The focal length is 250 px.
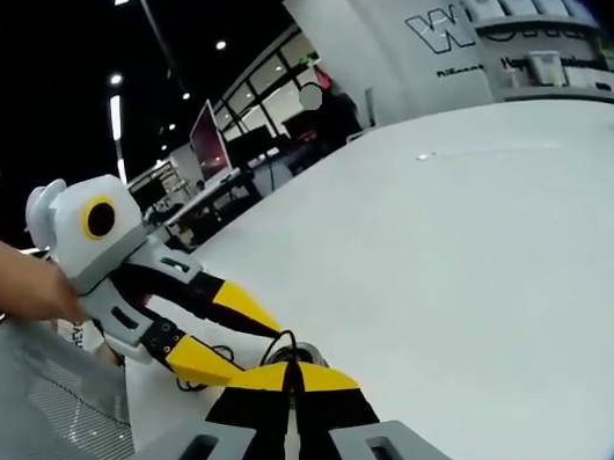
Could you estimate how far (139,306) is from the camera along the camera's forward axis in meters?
0.124

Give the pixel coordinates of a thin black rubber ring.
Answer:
(279, 347)

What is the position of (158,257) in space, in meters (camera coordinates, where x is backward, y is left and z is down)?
(-0.158, 0.110, 0.020)

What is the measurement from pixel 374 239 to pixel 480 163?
0.217m

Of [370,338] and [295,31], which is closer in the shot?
[370,338]

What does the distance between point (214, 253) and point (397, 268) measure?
0.381 metres

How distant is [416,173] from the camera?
1.185 ft

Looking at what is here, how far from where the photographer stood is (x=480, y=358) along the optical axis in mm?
94

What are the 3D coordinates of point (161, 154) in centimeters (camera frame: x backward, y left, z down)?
(-440.5, 306.4, -165.1)

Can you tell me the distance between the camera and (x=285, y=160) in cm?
205.5

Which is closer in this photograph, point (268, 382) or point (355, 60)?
point (268, 382)

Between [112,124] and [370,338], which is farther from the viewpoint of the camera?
[112,124]

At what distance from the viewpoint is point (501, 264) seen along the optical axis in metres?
0.138

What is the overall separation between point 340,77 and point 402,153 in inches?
84.64

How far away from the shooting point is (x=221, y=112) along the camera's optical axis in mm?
4403

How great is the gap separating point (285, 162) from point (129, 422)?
206.8 cm

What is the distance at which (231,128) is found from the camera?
452.2 cm

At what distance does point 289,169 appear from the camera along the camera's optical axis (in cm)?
207.2
